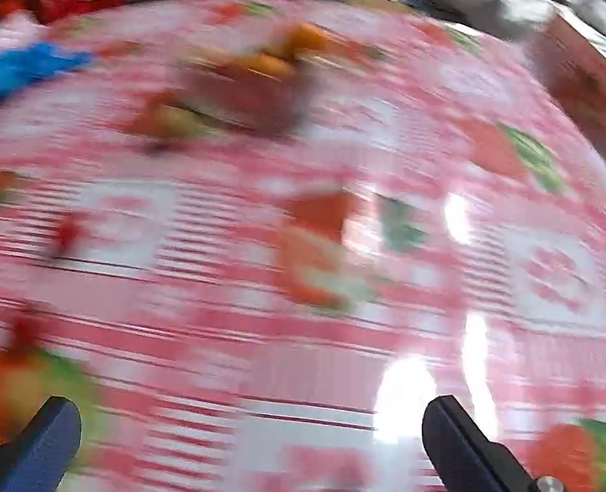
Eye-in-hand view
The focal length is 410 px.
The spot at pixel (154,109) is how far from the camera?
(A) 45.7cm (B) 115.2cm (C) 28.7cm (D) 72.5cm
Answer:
(C) 28.7cm
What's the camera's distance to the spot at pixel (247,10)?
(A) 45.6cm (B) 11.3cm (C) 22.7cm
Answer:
(A) 45.6cm
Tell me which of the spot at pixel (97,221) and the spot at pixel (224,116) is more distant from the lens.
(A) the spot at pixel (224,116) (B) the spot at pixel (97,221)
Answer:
(A) the spot at pixel (224,116)
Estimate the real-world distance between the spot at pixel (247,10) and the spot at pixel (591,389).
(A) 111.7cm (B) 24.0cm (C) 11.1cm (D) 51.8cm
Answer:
(D) 51.8cm
